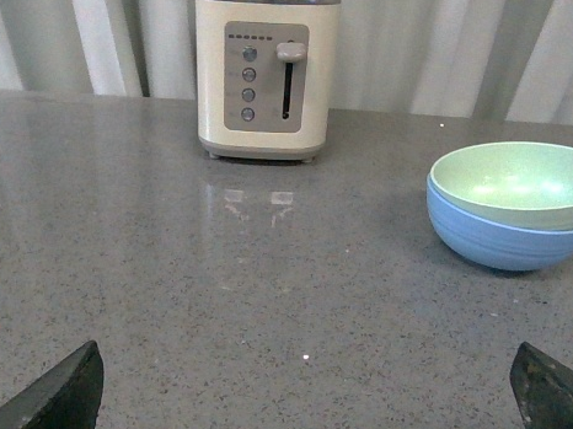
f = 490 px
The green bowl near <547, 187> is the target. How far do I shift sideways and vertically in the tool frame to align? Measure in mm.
249 mm to the right / 93 mm down

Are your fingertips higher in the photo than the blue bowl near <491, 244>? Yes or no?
no

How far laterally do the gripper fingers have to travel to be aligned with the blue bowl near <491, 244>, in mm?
168 mm to the right

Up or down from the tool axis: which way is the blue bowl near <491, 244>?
down

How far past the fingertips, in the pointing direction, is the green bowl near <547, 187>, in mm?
~326 mm

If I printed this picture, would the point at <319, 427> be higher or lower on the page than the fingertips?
lower

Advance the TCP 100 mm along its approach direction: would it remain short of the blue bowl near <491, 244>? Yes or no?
yes

